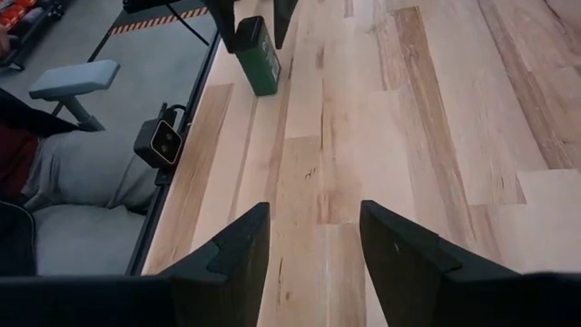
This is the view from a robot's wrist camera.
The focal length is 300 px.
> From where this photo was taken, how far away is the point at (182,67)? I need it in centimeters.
194.9 centimeters
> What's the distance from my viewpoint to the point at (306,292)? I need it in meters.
0.254 meters
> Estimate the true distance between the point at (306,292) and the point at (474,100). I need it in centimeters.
26.1 centimeters
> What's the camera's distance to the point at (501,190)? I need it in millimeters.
256 millimeters
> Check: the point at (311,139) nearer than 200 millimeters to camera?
nope
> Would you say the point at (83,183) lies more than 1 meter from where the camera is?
nope
